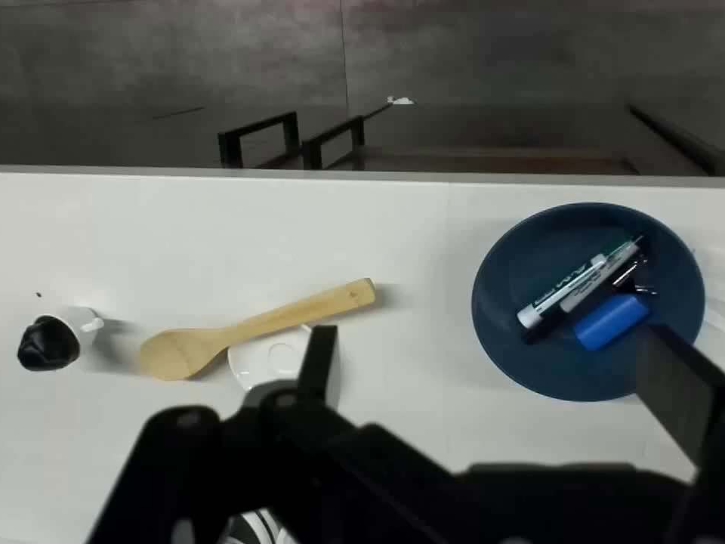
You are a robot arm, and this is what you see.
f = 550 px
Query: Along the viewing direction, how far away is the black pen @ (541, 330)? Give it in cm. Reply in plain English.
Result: From the lens, the black pen @ (541, 330) is about 48.0 centimeters away.
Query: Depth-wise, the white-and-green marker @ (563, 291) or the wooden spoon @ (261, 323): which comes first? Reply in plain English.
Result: Looking at the white-and-green marker @ (563, 291) and the wooden spoon @ (261, 323), what sits nearer the lens is the white-and-green marker.
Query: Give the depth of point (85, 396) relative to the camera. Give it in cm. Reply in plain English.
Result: Point (85, 396) has a depth from the camera of 72.8 centimeters.
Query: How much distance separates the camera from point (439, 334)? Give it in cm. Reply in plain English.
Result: From the viewpoint of this photo, point (439, 334) is 55.1 centimeters away.
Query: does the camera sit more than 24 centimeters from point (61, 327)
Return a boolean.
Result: true
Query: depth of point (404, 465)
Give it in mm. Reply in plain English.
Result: The camera is separated from point (404, 465) by 88 millimeters.
